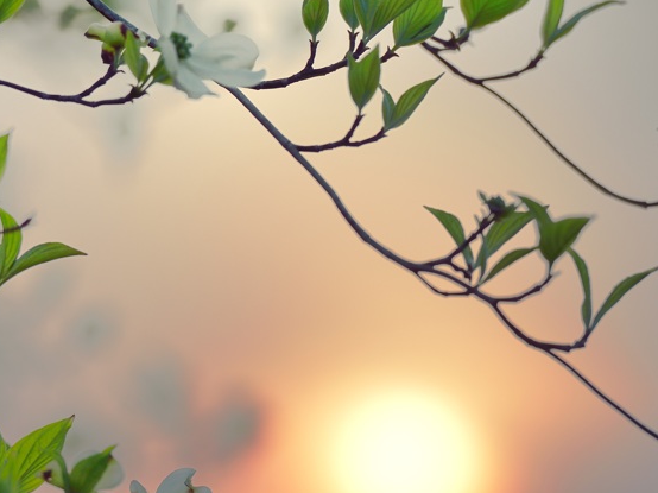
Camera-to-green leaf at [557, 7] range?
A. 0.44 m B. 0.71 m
B. 0.71 m
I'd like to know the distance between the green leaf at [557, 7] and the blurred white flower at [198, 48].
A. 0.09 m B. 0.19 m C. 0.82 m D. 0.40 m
B. 0.19 m
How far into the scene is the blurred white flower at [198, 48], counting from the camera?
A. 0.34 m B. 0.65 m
B. 0.65 m
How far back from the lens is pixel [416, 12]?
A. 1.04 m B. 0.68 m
B. 0.68 m
